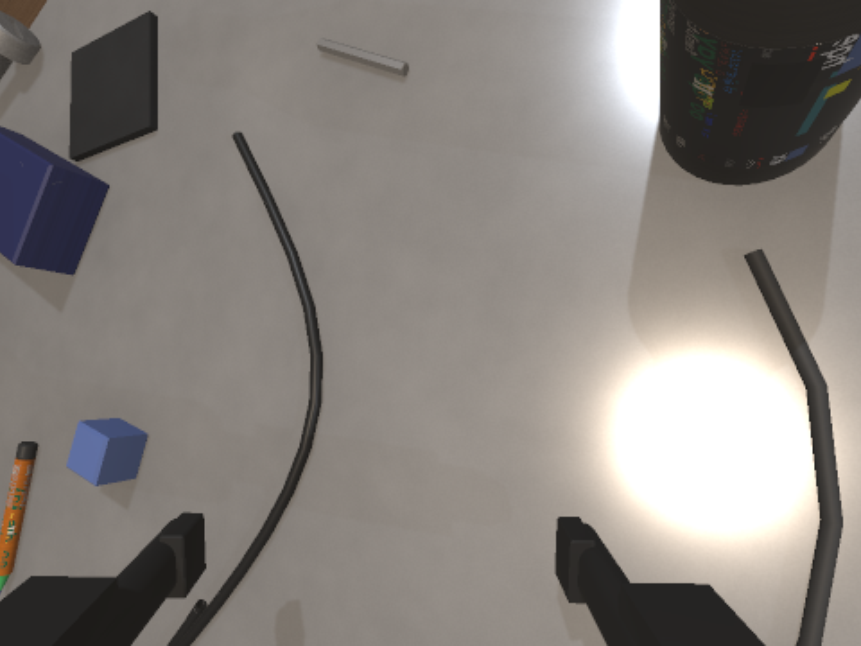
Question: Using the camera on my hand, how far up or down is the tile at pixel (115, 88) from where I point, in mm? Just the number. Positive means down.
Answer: -184

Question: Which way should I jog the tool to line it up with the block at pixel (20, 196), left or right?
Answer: left

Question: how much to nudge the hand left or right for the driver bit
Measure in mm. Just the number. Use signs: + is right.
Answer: -12

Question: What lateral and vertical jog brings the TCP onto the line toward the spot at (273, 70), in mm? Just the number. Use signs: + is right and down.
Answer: [-59, -177]

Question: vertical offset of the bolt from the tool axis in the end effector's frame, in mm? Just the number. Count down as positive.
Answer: -217

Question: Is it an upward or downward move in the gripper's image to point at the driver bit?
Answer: up

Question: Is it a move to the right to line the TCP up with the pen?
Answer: no

